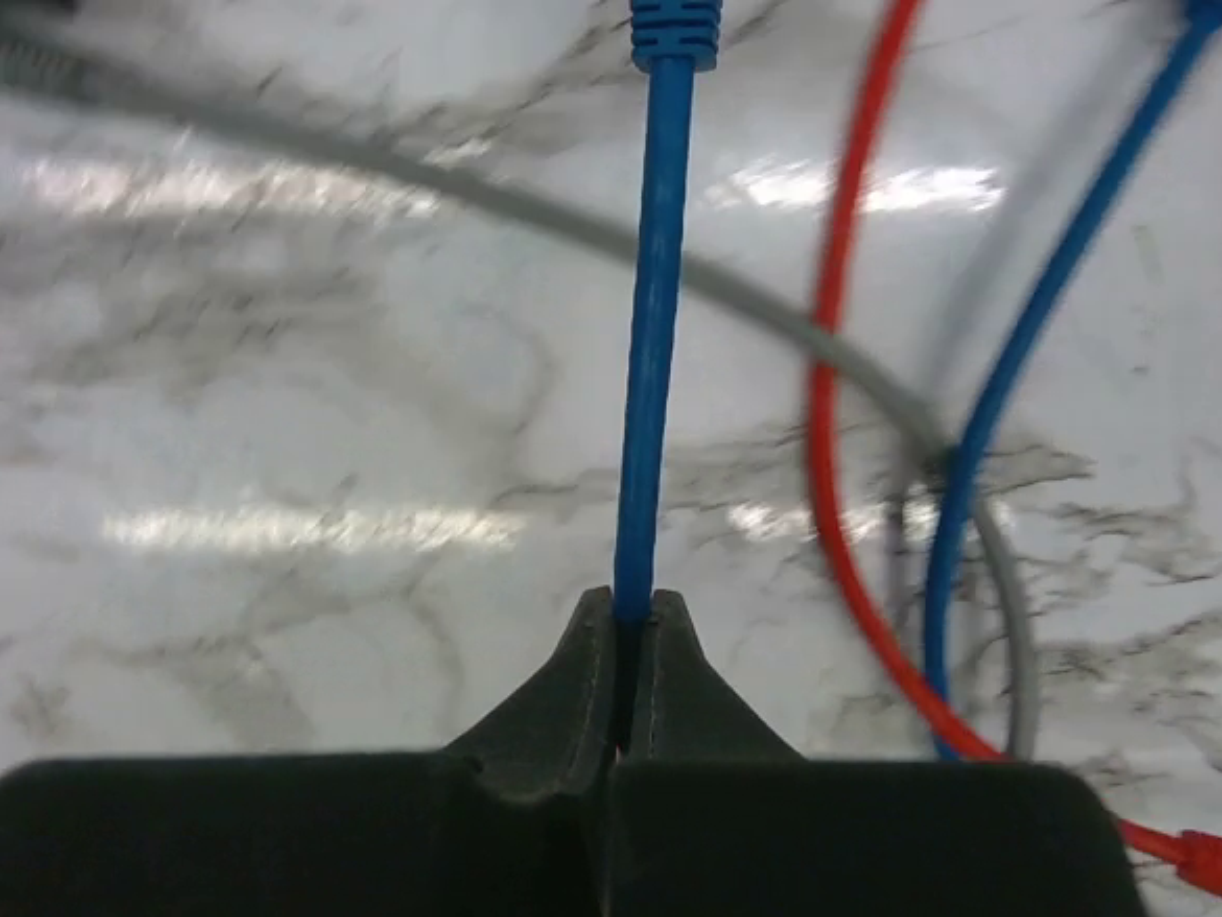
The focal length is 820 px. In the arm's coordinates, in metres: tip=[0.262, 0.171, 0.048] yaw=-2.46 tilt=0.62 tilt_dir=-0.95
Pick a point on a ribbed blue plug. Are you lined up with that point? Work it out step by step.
Ribbed blue plug: at (682, 30)
Where the gripper would land, going straight down: (636, 547)
Error right in the image ≈ 0.008 m
Error up in the image ≈ 0.092 m
Image right, in the arm's axes = (cos(yaw), sin(yaw)) = (cos(-2.46), sin(-2.46)) = (-0.777, -0.630)
Image up, in the arm's axes = (-sin(yaw), cos(yaw)) = (0.630, -0.777)
Move = error right × image right + error up × image up = 0.008 × (-0.777, -0.630) + 0.092 × (0.630, -0.777) = (0.052, -0.077) m
New position = tip + move = (0.262, 0.171) + (0.052, -0.077) = (0.314, 0.094) m
Length of the move = √(0.052² + (-0.077)²) = 0.093 m
Lined up (within 0.02 m)? 0.093 ≥ 0.02, so no
